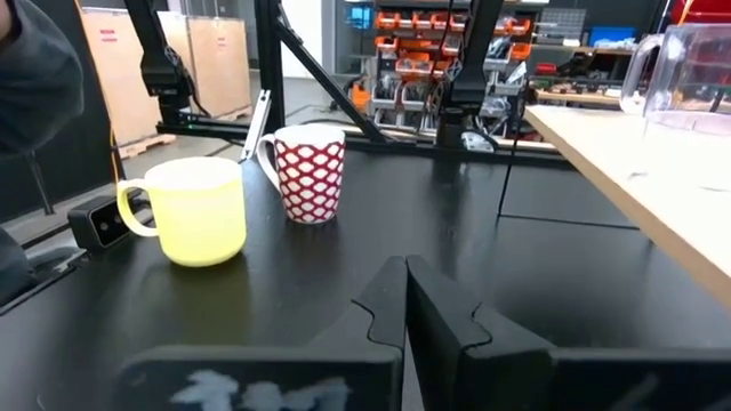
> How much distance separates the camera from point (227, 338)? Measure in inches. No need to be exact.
12 inches
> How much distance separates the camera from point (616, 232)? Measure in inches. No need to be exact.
19 inches
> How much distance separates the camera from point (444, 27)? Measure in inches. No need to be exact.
80 inches
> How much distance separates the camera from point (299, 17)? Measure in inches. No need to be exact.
167 inches
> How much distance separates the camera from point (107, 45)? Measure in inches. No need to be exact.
95 inches
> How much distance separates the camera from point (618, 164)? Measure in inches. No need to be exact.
10 inches
